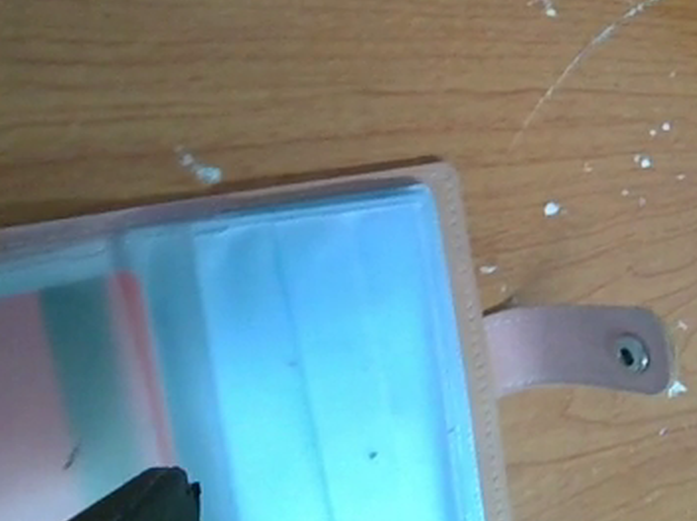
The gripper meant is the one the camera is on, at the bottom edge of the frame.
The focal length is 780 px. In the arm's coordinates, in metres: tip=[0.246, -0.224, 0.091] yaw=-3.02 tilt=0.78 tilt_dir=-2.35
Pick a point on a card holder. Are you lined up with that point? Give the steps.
Card holder: at (291, 344)
Spot straight below the gripper: (245, 419)
Offset right in the picture ≈ 0.010 m
Offset up in the picture ≈ 0.014 m
Picture right, in the arm's axes = (cos(yaw), sin(yaw)) = (cos(-3.02), sin(-3.02)) = (-0.993, -0.121)
Picture up, in the arm's axes = (-sin(yaw), cos(yaw)) = (0.121, -0.993)
Move = offset right * picture right + offset up * picture up = 0.010 * (-0.993, -0.121) + 0.014 * (0.121, -0.993) = (-0.008, -0.015) m
Goal = tip + move = (0.246, -0.224) + (-0.008, -0.015) = (0.238, -0.239) m
Distance to move = sqrt((-0.008)^2 + (-0.015)^2) = 0.017 m
Lined up (within 0.02 m)? 0.017 < 0.02, so yes
